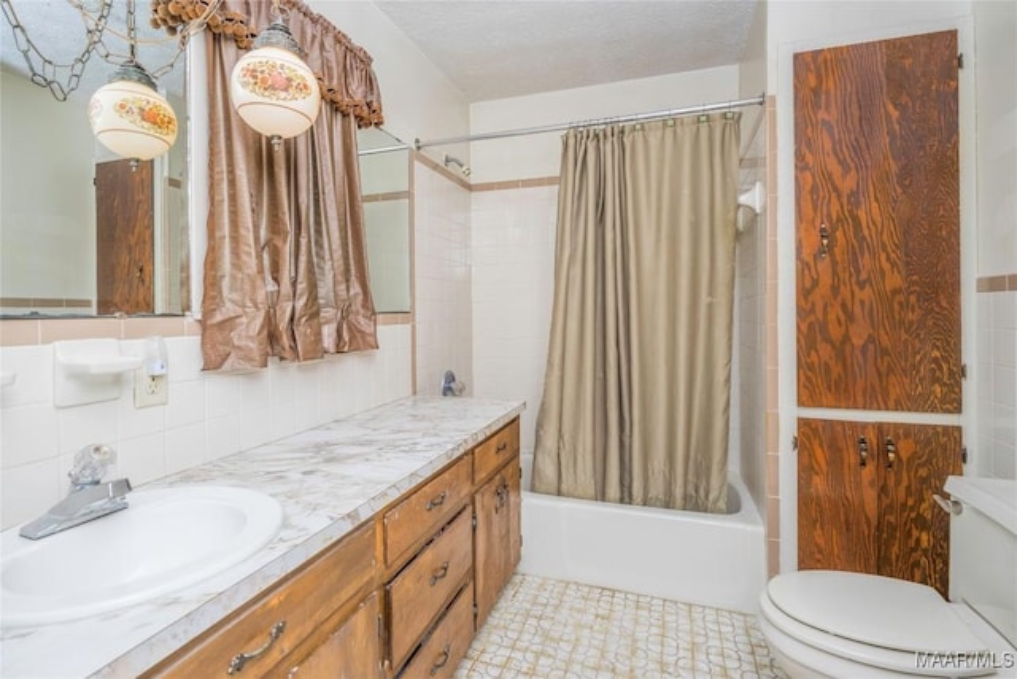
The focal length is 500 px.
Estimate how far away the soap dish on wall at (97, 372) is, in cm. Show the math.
Edges: (52, 362), (142, 362)
Actual size ≈ 17.9 cm
Size in pixels = 142 - 52 = 90 px
Depth = focal length × actual size / size in pixels = 500 × 17.9 / 90 = 99.4 cm
